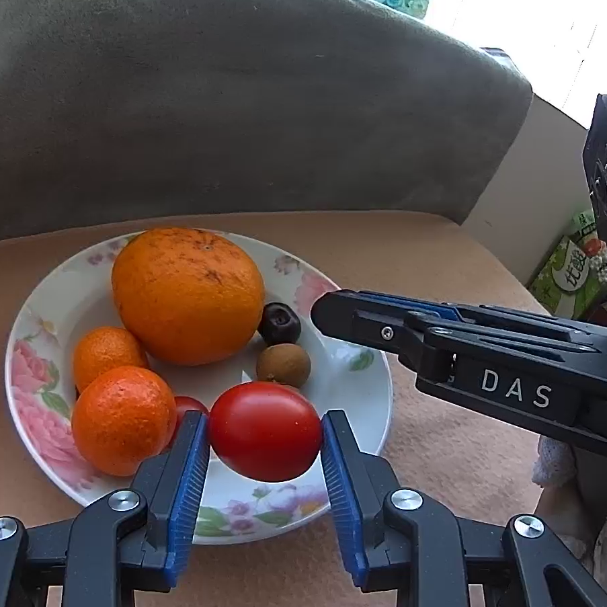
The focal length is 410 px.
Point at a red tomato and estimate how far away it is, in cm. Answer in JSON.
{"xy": [263, 425], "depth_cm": 10.8}
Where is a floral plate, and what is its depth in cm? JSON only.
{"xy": [69, 304], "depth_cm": 19.1}
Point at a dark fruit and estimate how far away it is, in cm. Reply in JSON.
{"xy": [278, 325], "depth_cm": 21.0}
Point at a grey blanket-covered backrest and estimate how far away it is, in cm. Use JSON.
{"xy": [72, 85], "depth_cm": 16.8}
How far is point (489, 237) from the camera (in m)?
0.502
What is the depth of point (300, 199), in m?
0.317
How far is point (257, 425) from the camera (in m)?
0.109
